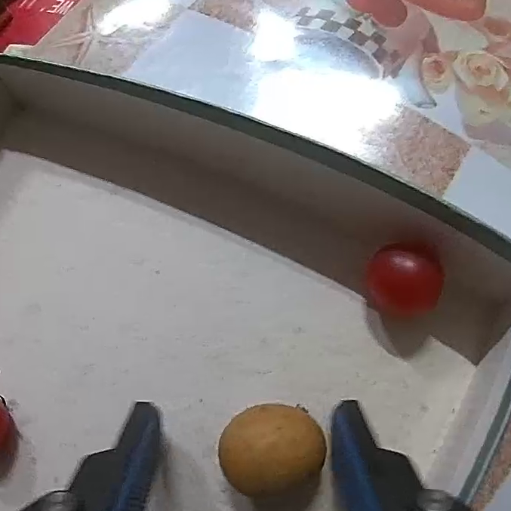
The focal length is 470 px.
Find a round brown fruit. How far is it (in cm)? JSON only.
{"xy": [269, 448], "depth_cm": 10.5}
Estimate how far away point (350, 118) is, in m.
0.151
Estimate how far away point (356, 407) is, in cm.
11.4
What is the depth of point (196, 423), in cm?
13.2
